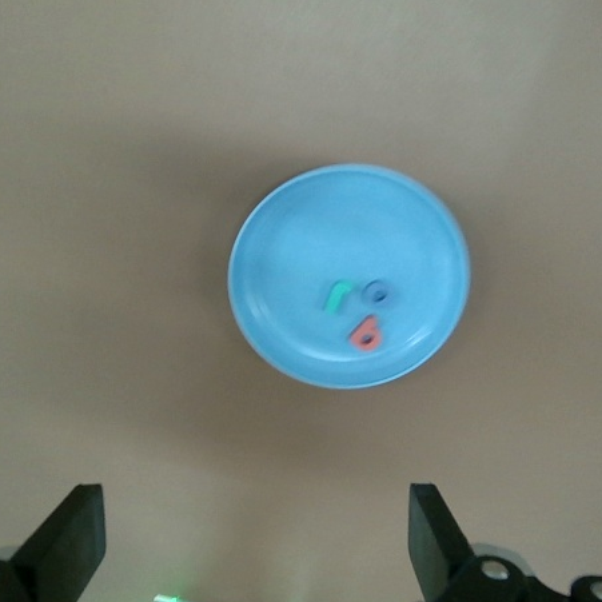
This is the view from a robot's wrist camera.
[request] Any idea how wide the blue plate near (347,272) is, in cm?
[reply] approx. 19.8 centimetres
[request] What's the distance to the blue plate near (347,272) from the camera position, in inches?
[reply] approx. 17.6 inches
